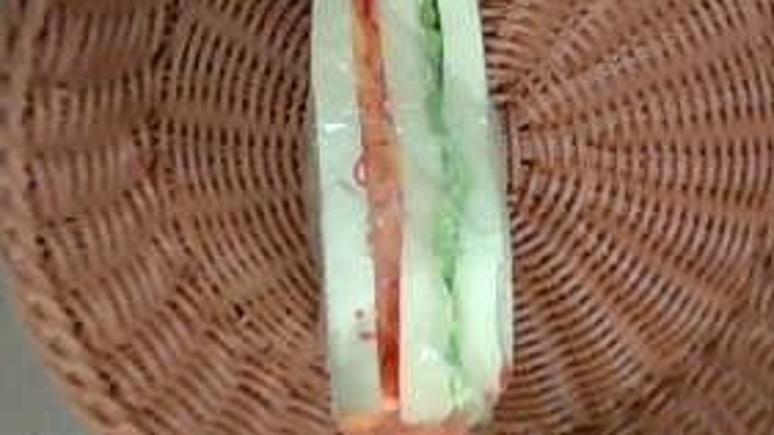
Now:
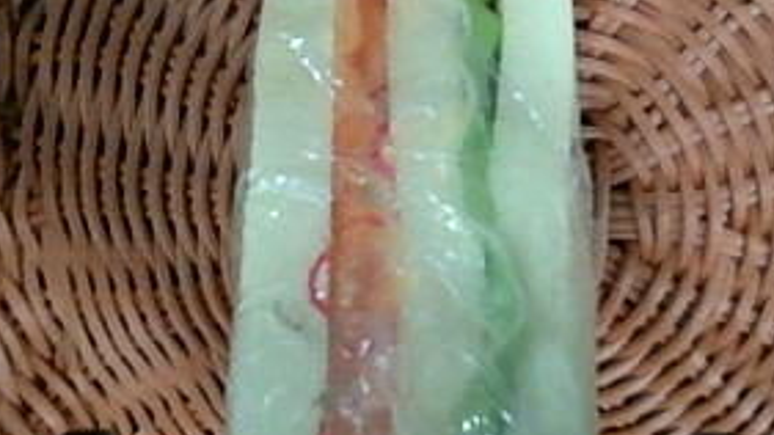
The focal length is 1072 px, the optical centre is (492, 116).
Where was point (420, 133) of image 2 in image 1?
[402, 94]
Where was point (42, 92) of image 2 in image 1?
[171, 105]
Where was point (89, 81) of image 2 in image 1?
[200, 96]
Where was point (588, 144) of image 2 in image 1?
[501, 103]
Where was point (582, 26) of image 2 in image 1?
[491, 35]
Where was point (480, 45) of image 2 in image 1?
[431, 48]
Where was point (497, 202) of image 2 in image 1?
[446, 126]
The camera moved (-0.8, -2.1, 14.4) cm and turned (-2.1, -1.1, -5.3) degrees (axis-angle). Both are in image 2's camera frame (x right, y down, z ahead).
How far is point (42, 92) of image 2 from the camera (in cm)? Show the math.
In image 1: (171, 105)
Lens distortion: small
Without the rotation = (171, 105) rotated by (2.1, 1.1, 5.3) degrees = (197, 37)
Shift in x = 197 − 42 = 155 px
Pixels from centre = 197 − 492 = -295 px
Depth = (focal length × move right − pixels from centre × move ahead) / shift = (1072 × (-0.8) − (-295) × 14.4) / 155 = (-857.6 − (-4248)) / 155 = 3390.4 / 155 = 21.9 cm
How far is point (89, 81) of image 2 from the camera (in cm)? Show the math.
In image 1: (200, 96)
Lens distortion: small
Without the rotation = (200, 96) rotated by (2.1, 1.1, 5.3) degrees = (226, 31)
Shift in x = 226 − 89 = 137 px
Pixels from centre = 226 − 492 = -266 px
Depth = (focal length × move right − pixels from centre × move ahead) / shift = (1072 × (-0.8) − (-266) × 14.4) / 137 = (-857.6 − (-3830.4)) / 137 = 2972.8 / 137 = 21.7 cm
